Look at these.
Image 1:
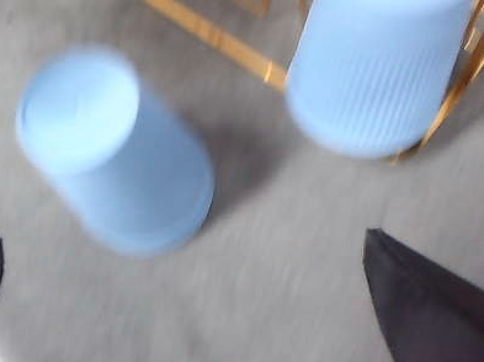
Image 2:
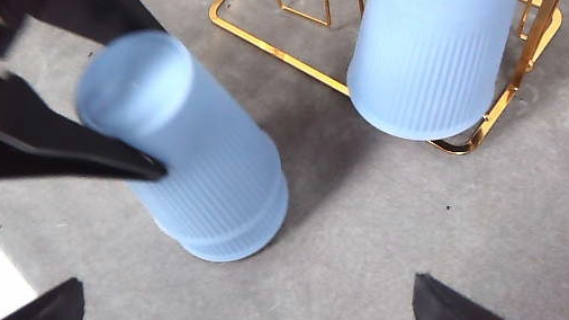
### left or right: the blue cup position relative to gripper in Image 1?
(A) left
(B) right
A

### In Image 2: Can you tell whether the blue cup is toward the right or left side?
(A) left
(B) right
A

